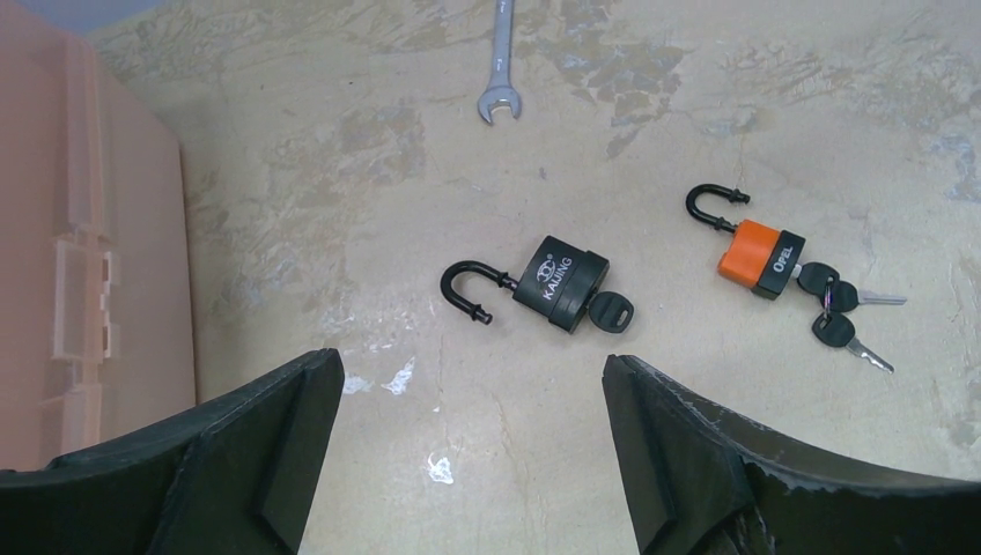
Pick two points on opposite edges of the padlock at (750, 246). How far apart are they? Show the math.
Physical span ≈ 8.9 cm
Edges: (687, 197), (789, 277)
Span in the image = √((789 - 687)² + (277 - 197)²) = 130 px
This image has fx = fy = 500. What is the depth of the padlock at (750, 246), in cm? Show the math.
Distance from the camera = focal length × physical span / span in the image = 500 × 8.9 / 130 = 34.2 cm
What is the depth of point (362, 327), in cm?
37.5
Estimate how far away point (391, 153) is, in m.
0.42
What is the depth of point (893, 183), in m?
0.35
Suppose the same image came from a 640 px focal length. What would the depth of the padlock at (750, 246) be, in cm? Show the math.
Distance from the camera = focal length × physical span / span in the image = 640 × 8.9 / 130 = 43.8 cm
